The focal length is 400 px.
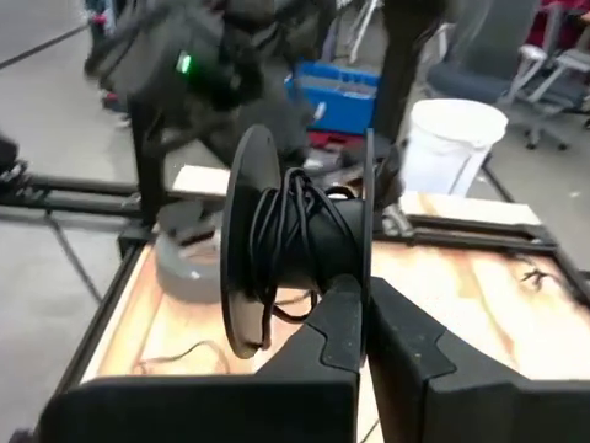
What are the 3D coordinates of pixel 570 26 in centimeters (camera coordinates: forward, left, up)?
(333.9, -246.1, 174.1)

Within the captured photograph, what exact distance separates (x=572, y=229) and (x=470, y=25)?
1574mm

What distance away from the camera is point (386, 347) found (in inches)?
3.04

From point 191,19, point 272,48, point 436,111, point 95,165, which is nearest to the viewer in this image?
point 191,19

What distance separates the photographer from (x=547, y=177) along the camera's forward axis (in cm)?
281.3

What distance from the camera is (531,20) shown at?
2.427 metres

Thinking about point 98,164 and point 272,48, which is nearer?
point 272,48

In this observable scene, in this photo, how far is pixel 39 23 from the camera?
3955mm

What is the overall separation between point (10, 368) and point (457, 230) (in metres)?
1.350

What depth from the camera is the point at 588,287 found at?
635mm

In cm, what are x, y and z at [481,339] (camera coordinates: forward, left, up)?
(54.8, -26.7, -16.8)

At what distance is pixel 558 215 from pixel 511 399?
2.890 m

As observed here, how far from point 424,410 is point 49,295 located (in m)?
1.709

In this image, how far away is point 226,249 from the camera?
114 millimetres

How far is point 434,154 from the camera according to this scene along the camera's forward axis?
1760 millimetres

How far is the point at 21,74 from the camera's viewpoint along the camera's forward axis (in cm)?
300.4

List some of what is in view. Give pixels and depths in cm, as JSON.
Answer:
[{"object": "white bucket", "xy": [456, 140], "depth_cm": 167.7}, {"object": "small black spool", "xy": [298, 234], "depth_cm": 12.6}]

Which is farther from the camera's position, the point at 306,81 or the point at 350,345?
the point at 306,81
